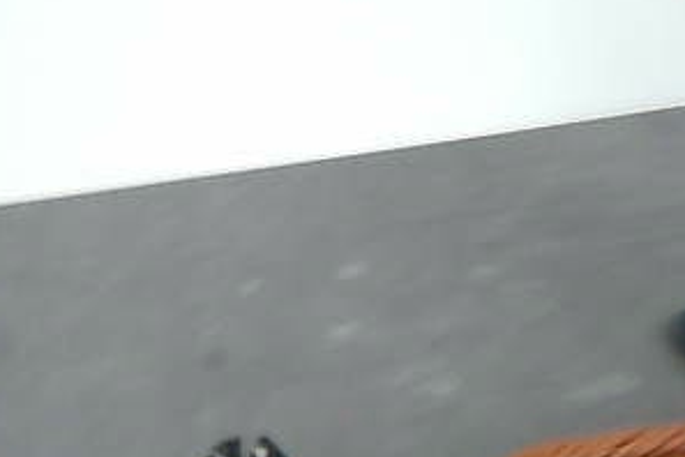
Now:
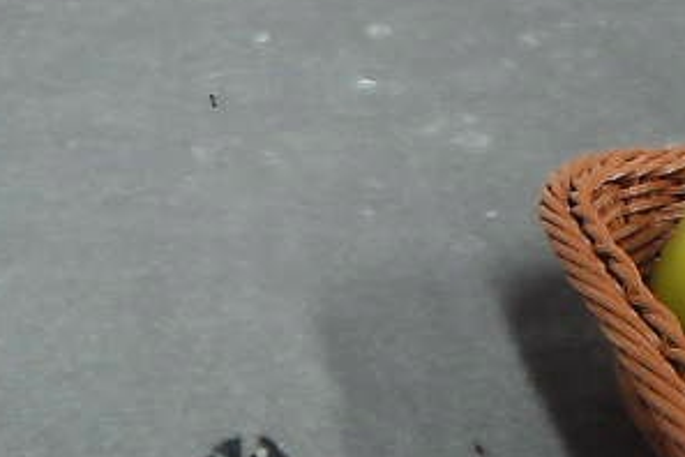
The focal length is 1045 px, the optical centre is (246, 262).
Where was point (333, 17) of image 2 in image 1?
[312, 259]
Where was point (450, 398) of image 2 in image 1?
out of view
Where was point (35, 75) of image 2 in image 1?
[57, 343]
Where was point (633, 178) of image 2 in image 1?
out of view
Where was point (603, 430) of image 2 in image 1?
out of view
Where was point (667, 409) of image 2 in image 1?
out of view
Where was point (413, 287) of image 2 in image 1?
out of view
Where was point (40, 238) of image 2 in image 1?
out of view
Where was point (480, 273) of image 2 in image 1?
out of view
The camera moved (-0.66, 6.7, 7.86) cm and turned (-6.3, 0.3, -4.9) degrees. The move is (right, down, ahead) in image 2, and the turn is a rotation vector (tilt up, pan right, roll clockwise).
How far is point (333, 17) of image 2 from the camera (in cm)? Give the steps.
Match in image 1: (312, 259)
Lens distortion: small
Corrected for the turn = (312, 259) rotated by (6.3, -0.3, 4.9) degrees = (312, 149)
Shift in y = 149 − 17 = 132 px
Pixels from centre = 149 − 262 = -113 px
Depth = (focal length × move down − pixels from centre × move ahead) / shift = (1045 × 6.7 − (-113) × 7.86) / 132 = (7001.5 − (-888.18)) / 132 = 7889.68 / 132 = 59.8 cm
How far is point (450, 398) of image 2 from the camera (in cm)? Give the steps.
Match in image 1: out of view, so can't triangulate
Depth ≈ 32.1 cm
